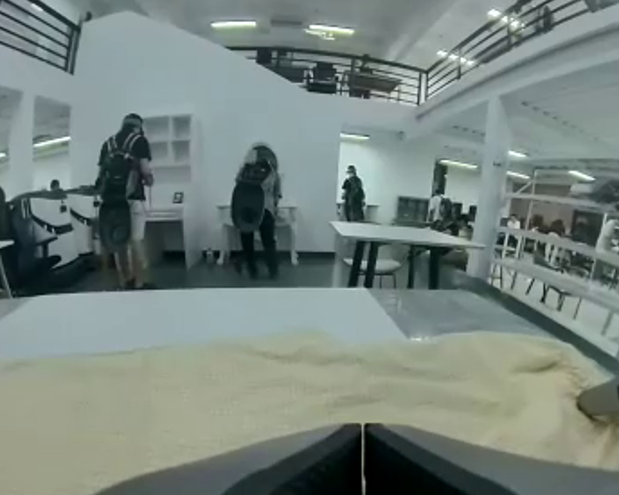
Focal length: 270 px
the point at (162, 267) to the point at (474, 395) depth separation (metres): 3.25
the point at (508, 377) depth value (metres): 0.21
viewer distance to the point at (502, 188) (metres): 2.97
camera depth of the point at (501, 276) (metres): 3.36
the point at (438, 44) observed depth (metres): 5.61
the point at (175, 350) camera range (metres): 0.31
